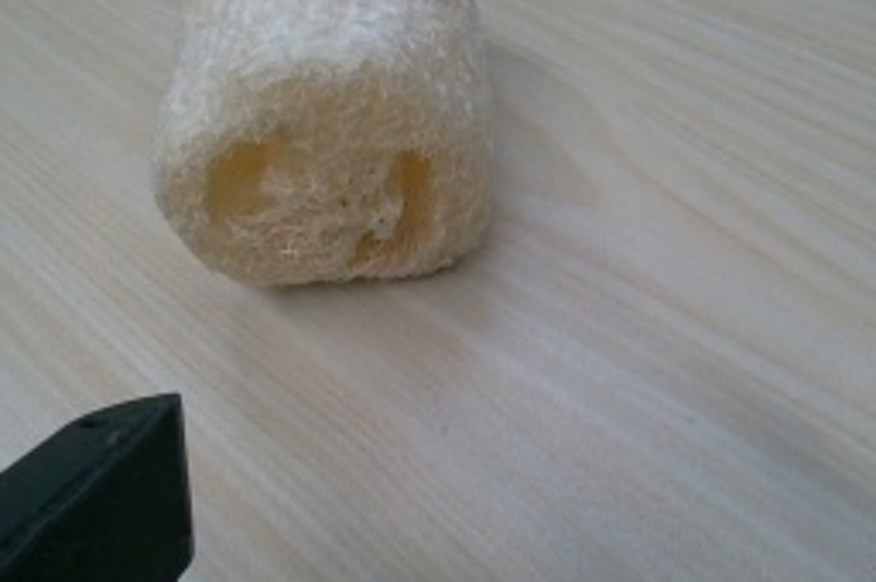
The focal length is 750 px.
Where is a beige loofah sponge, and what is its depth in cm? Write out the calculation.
Position in the image: (323, 148)
Edge pixels: (162, 119), (487, 119)
Apparent size = 487 - 162 = 325 px
True size ~ 5.6 cm
Depth = focal length * true size / apparent size = 750 * 5.6 / 325 = 12.9 cm
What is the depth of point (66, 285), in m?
0.17
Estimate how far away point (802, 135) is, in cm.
18.5
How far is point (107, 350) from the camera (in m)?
0.16
